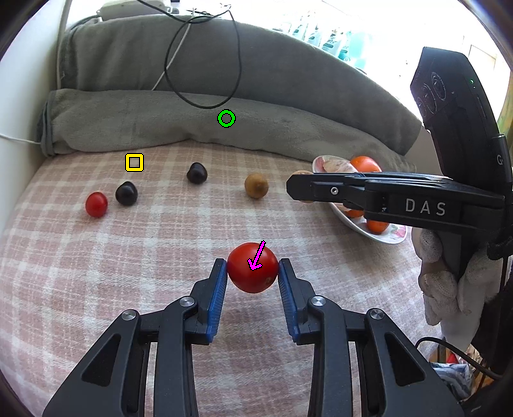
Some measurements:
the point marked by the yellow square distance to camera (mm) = 213
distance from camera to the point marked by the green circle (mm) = 250
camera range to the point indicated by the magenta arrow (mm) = 108
